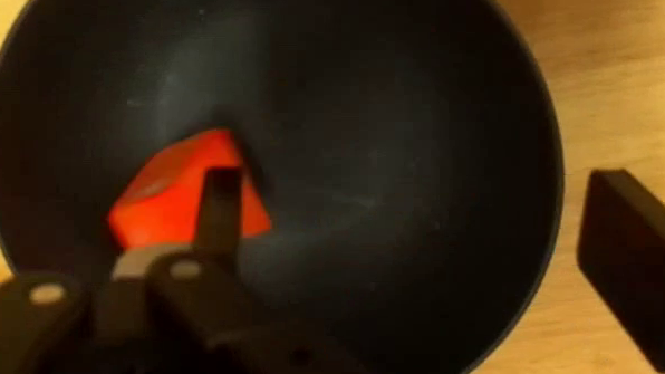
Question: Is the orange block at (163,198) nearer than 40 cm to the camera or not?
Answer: yes

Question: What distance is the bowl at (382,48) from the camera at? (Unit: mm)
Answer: 280 mm

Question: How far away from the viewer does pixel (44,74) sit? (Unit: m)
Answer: 0.244 m

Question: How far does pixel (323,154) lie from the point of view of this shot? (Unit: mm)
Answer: 299 mm

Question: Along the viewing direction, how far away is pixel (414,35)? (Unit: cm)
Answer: 27.1 cm

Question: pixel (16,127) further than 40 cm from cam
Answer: no

